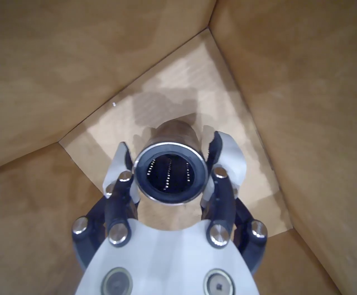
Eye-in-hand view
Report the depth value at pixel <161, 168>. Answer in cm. The camera is separated from pixel <161, 168> by 9.9cm.
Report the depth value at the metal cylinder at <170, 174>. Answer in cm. The camera is separated from the metal cylinder at <170, 174> by 9.8cm.
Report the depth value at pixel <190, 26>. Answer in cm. The camera is separated from pixel <190, 26> by 9.4cm.
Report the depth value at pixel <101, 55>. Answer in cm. The camera is separated from pixel <101, 55> by 6.6cm.
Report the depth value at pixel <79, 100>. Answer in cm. The camera is separated from pixel <79, 100> by 9.9cm.
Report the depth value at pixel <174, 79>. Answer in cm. The camera is separated from pixel <174, 79> by 13.2cm.
